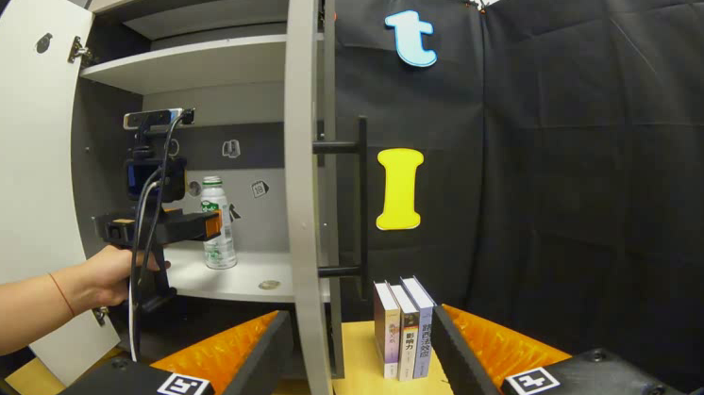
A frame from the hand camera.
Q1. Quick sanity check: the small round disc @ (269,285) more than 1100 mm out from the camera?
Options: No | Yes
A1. No

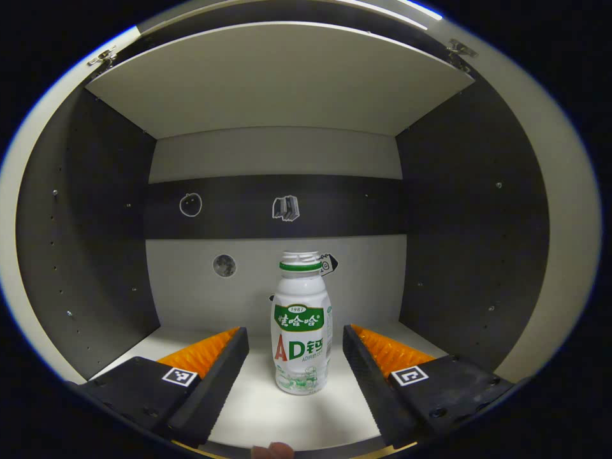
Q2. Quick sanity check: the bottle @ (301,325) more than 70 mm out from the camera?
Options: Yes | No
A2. Yes

